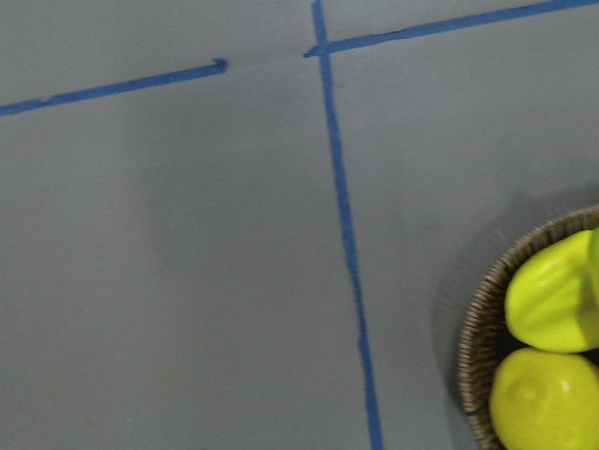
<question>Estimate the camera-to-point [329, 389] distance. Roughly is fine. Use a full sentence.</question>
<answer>Point [329, 389] sits 14 inches from the camera.</answer>
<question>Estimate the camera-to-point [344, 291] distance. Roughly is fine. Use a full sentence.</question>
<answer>Point [344, 291] sits 14 inches from the camera.</answer>
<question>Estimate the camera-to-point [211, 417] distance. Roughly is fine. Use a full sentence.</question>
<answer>Point [211, 417] sits 14 inches from the camera.</answer>
